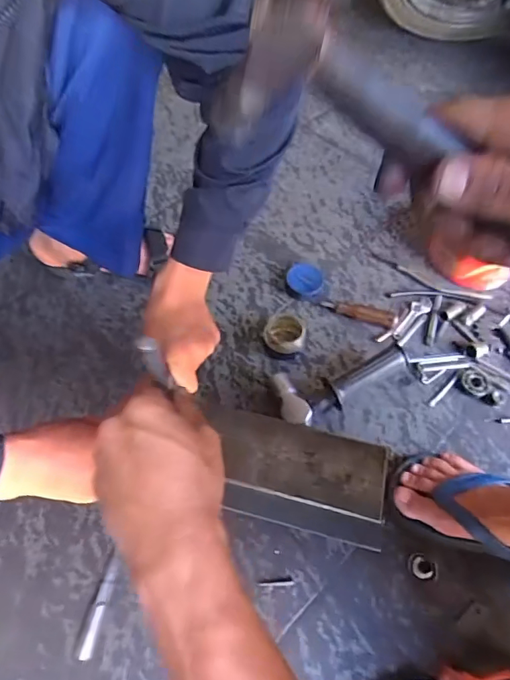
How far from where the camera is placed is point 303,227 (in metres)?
0.812

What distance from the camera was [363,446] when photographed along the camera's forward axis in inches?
18.19

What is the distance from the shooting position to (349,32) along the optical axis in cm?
106.2

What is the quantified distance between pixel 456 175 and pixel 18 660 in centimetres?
59.5

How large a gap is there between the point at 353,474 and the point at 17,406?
452 mm

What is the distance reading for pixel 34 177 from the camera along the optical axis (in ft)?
1.308

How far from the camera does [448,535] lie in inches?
21.21

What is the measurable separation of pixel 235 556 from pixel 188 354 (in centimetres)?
25.2

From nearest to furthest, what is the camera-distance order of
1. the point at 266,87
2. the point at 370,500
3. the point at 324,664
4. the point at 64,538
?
the point at 266,87 → the point at 370,500 → the point at 324,664 → the point at 64,538

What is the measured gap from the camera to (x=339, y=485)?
0.446 meters

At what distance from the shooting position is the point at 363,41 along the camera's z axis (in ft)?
3.536

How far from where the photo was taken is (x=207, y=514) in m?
0.274

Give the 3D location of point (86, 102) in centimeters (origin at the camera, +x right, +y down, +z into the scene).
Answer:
(-15.4, -21.6, 42.1)

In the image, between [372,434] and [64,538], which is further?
[372,434]

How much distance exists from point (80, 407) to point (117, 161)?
12.73 inches

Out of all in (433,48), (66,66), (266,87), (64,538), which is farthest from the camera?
(433,48)

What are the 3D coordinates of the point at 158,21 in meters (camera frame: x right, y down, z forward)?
(-0.073, -0.242, 0.350)

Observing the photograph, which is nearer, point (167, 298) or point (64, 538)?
point (167, 298)

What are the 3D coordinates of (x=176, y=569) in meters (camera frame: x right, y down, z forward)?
(-0.043, 0.125, 0.252)

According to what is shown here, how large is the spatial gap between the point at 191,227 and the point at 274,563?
0.390m

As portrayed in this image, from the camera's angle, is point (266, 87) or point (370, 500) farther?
point (370, 500)

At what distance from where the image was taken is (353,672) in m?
0.489

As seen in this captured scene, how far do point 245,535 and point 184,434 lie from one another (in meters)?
0.306
